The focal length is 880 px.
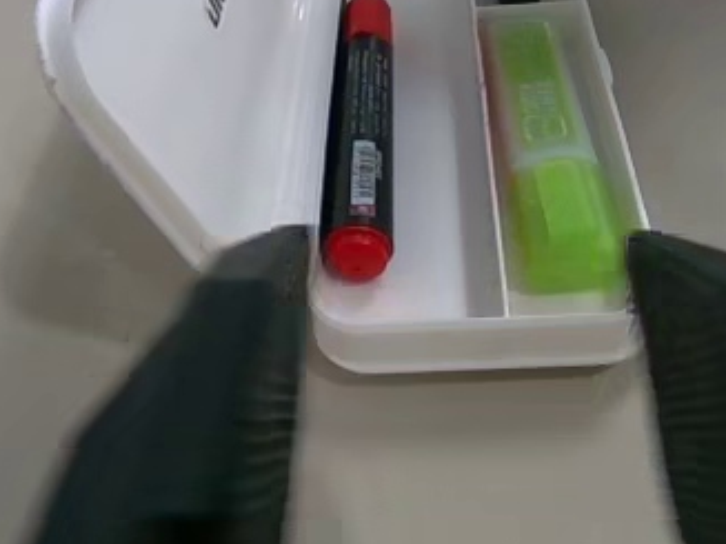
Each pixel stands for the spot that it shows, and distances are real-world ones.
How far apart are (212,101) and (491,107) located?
9.3 cm

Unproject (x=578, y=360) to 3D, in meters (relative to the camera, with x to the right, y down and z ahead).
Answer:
(0.050, 0.021, 0.205)

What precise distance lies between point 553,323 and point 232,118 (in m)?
0.094

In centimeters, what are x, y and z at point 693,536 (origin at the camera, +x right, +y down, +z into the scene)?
(3.1, 2.5, 8.3)

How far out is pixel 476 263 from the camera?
232 millimetres

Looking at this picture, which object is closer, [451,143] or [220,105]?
[220,105]

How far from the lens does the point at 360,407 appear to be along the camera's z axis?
0.692ft

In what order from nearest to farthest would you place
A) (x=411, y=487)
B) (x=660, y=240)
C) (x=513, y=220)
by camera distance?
(x=660, y=240) < (x=411, y=487) < (x=513, y=220)

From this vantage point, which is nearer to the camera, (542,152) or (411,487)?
(411,487)

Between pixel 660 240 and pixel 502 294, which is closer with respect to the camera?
pixel 660 240

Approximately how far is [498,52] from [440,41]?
2.9 centimetres

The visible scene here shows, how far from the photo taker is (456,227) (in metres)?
0.241

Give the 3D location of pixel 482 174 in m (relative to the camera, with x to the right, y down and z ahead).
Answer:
(0.035, -0.029, 0.254)

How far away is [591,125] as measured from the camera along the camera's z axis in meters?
0.252

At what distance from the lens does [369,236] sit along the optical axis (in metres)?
0.222

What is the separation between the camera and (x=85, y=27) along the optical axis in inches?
6.49

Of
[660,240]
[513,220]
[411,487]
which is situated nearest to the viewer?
[660,240]

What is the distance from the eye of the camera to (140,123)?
0.578 ft

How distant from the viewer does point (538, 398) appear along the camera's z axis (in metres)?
0.207

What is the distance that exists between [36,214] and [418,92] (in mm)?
123

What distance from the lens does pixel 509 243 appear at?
0.773 ft

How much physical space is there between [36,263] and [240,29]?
0.289 feet

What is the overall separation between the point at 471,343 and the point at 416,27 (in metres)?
0.144
